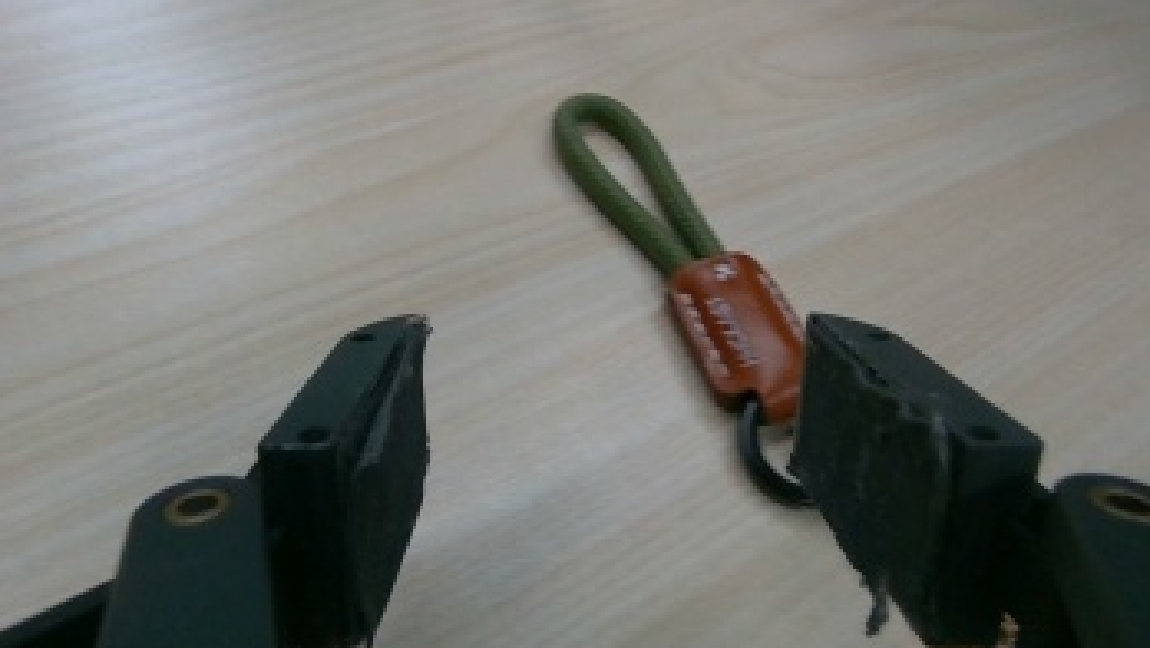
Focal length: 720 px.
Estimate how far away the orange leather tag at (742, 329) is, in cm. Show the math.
Physical size ~ 4.0 cm
Edge pixels: (707, 258), (787, 418)
Size in pixels = sqrt((787 - 707)**2 + (418 - 258)**2) = 179 px
Distance from the camera = focal length * physical size / size in pixels = 720 * 4.0 / 179 = 16.1 cm
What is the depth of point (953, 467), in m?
0.07
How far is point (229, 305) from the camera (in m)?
0.15
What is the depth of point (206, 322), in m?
0.15
